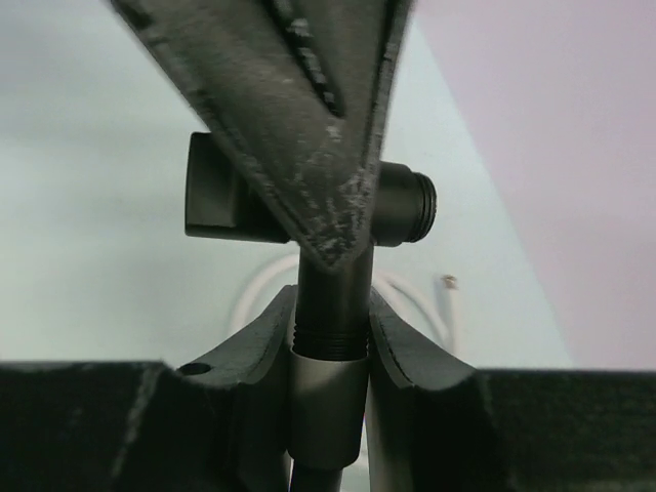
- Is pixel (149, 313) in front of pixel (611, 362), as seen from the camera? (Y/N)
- Y
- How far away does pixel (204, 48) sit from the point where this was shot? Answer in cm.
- About 6.9 centimeters
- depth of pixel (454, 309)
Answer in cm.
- About 50.8 centimeters
